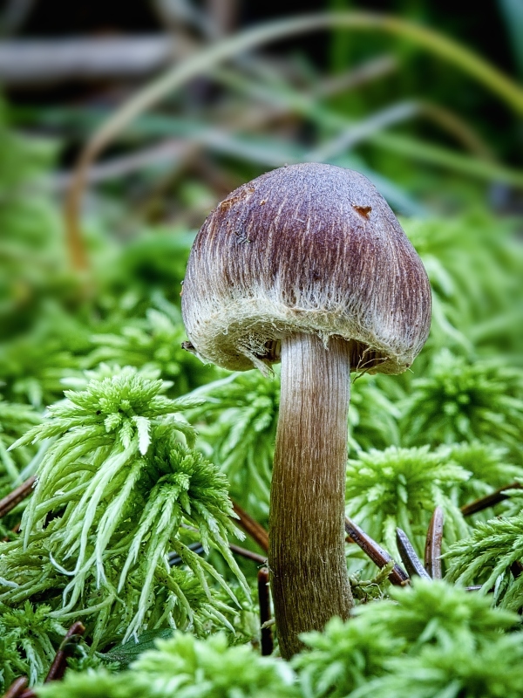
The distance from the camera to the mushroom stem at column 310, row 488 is 0.124 m.
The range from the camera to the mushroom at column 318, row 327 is 0.119 m.
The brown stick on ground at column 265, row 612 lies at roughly 0.133 m from the camera.
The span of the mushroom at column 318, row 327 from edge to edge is 0.026 m.
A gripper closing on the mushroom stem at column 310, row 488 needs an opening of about 0.009 m.
